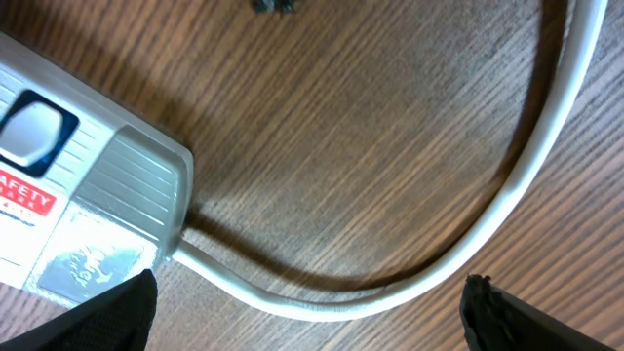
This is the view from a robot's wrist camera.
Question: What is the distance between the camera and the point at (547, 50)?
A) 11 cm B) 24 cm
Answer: A) 11 cm

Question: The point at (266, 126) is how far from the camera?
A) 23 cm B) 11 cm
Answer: B) 11 cm

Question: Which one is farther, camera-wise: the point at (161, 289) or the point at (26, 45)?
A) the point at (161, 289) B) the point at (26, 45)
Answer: A) the point at (161, 289)

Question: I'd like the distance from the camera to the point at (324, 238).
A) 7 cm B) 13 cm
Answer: B) 13 cm

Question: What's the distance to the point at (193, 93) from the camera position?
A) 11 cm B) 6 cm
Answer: A) 11 cm

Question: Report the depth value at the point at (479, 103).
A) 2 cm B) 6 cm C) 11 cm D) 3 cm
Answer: C) 11 cm

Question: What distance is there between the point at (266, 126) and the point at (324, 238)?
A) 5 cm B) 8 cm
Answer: A) 5 cm

